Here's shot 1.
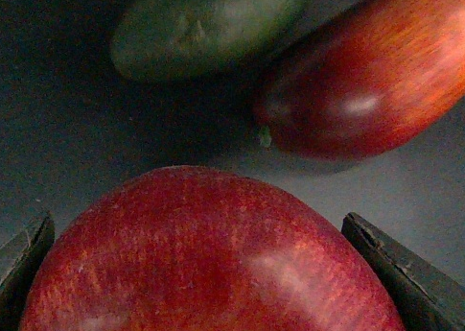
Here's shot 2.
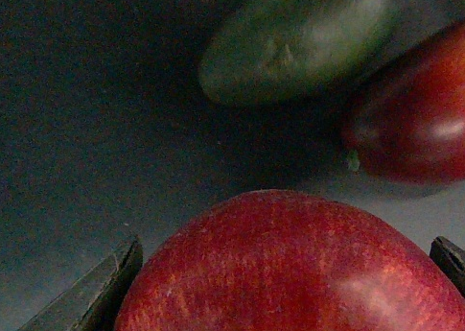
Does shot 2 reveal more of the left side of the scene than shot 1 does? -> yes
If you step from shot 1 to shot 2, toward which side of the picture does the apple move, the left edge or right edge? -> right edge
